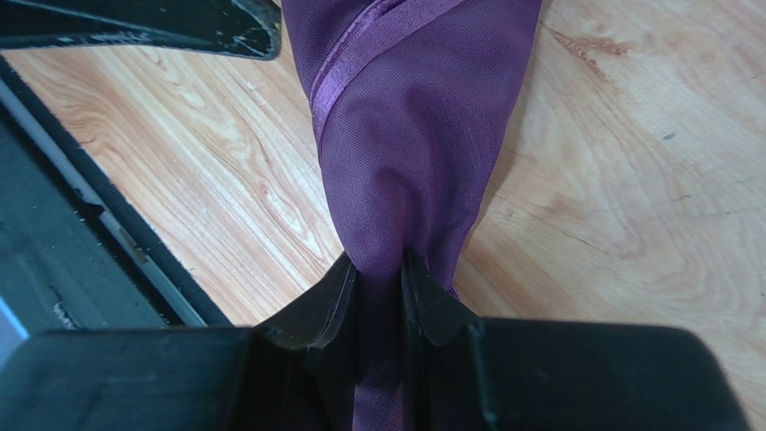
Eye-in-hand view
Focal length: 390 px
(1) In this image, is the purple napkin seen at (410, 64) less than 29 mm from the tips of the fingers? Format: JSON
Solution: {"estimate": false}
